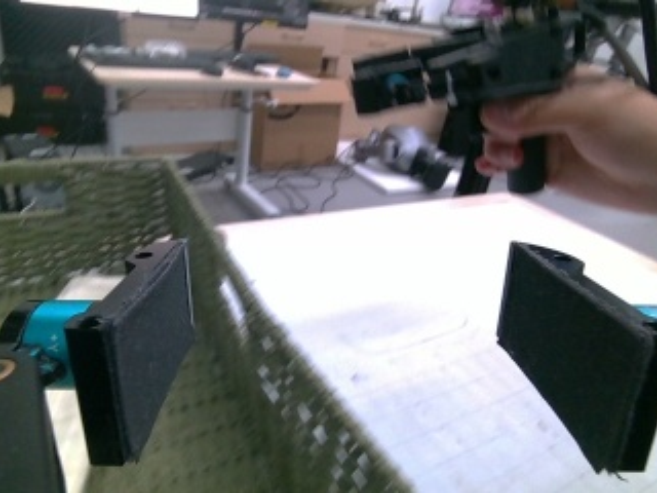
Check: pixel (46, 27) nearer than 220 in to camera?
Yes.
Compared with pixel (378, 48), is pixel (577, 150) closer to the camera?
Yes.
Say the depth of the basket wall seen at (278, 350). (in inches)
8.9 in.
